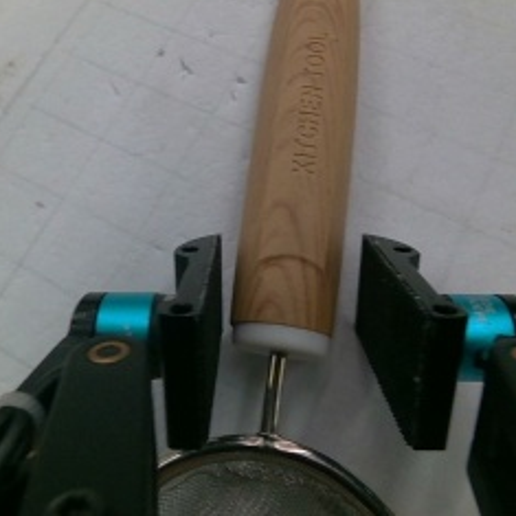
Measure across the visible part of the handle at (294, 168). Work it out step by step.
Real size ~ 2.2 cm
Edges: (250, 163), (348, 174)
Size in the image = sqrt((348 - 250)**2 + (174 - 163)**2) = 99 px
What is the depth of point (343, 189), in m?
0.108
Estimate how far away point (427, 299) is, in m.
0.073
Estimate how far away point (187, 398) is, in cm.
7.2
